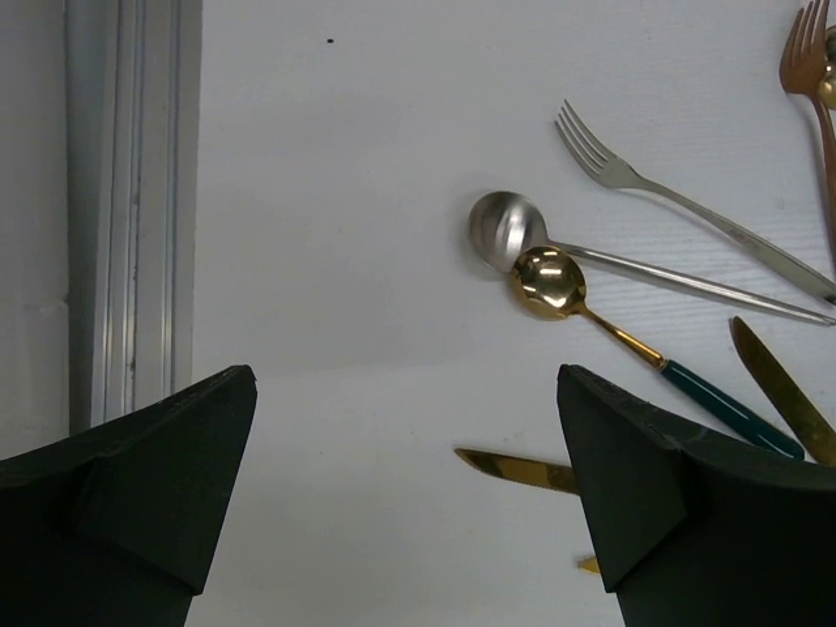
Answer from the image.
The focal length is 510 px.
gripper advance to level with the dark green handle: 5.3 cm
fingers to the silver fork forward along the tool axis: 19.0 cm
end effector tip to the gold knife at column 811, row 427 distance: 25.5 cm
fingertips to the gold spoon at column 546, row 280: 16.1 cm
the silver spoon at column 506, row 225 range from camera: 29.3 cm
the silver spoon at column 506, row 225 lateral position vs fingertips: Right by 5.5 cm
